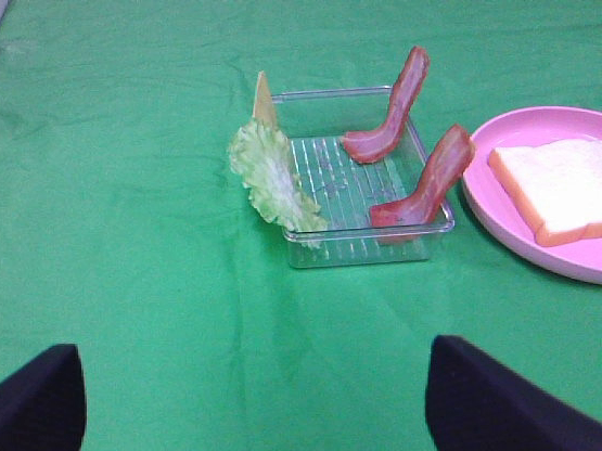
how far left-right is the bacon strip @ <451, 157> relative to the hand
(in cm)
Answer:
Right 16.0 cm
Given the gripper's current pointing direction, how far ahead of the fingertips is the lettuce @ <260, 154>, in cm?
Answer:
Approximately 33.1 cm
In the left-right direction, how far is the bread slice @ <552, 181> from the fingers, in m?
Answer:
Right 0.268 m
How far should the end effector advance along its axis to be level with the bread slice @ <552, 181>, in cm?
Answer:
Approximately 35.4 cm
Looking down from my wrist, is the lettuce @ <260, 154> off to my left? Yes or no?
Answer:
No
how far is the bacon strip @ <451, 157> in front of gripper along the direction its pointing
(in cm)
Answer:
Approximately 31.1 cm
